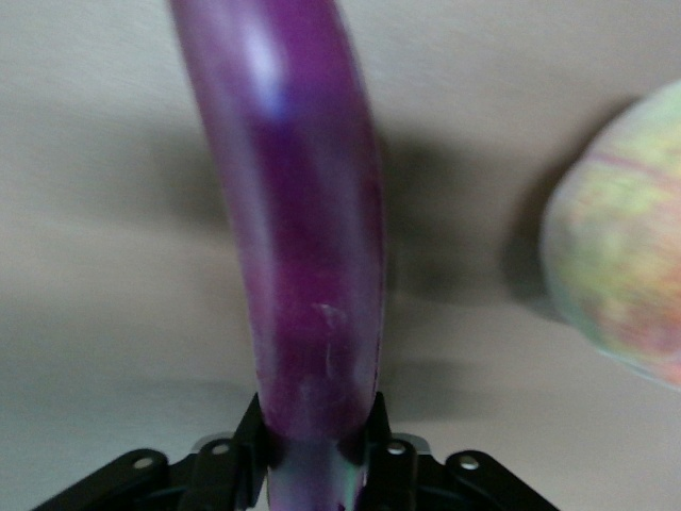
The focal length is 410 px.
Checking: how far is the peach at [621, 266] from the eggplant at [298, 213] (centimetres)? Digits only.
7.9
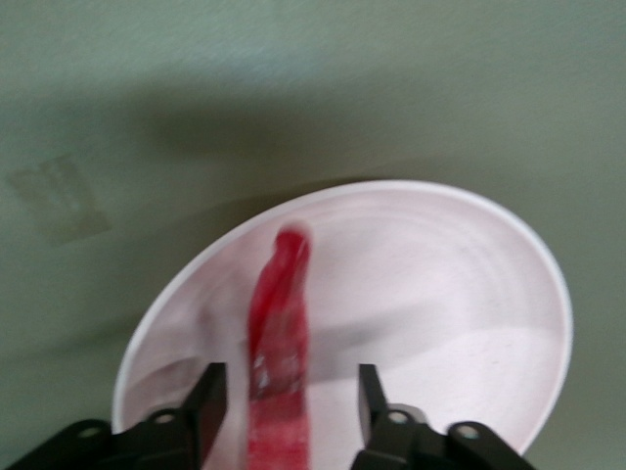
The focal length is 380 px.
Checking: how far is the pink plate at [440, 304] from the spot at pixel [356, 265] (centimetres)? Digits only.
4.9
